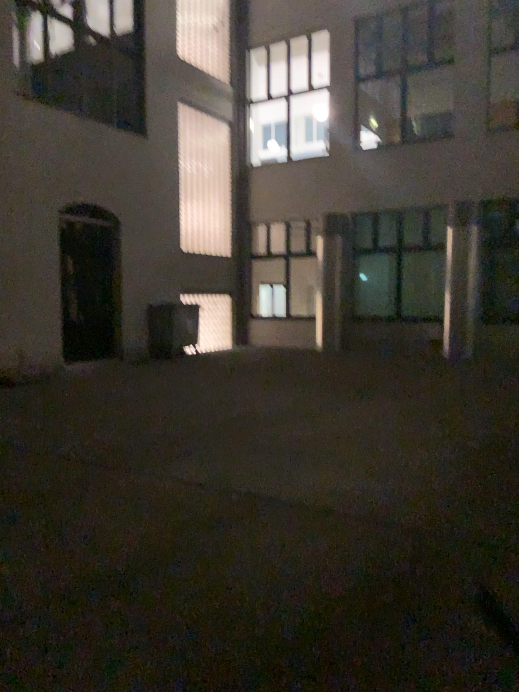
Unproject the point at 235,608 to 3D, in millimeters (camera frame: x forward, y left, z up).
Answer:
(2574, 104, -1207)

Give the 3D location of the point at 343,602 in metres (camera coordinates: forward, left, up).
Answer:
(2.62, -0.39, -1.21)

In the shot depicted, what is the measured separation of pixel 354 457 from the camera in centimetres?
428

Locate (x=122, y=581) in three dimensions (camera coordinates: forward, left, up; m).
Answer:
(2.85, 0.68, -1.20)

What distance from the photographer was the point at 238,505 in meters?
3.69

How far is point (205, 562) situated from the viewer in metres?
2.98

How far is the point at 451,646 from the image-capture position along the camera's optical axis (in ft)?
7.59

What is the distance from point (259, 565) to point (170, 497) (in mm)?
1045

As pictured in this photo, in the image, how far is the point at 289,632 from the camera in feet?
7.97

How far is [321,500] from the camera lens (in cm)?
370

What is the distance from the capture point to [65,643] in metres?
2.35

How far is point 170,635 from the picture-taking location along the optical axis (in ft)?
7.88

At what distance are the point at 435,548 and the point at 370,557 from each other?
36 centimetres

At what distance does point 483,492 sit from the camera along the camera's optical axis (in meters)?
3.76
